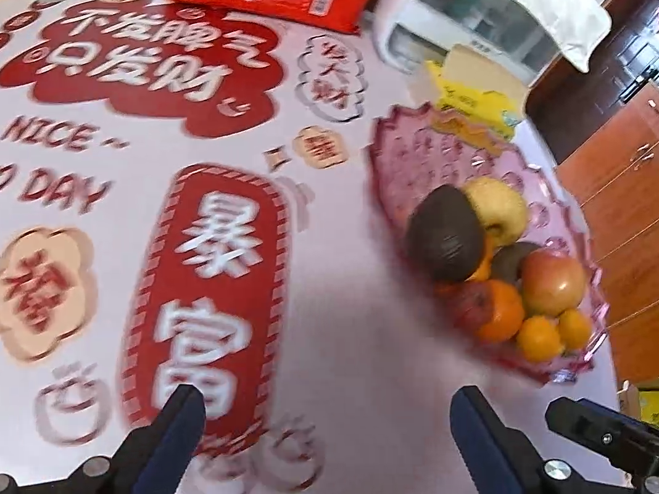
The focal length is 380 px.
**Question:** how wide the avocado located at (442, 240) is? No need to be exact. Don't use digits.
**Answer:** six centimetres

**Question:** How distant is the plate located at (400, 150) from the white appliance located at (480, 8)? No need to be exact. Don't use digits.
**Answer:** thirty-one centimetres

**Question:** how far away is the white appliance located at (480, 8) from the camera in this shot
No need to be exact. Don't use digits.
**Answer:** thirty-eight centimetres

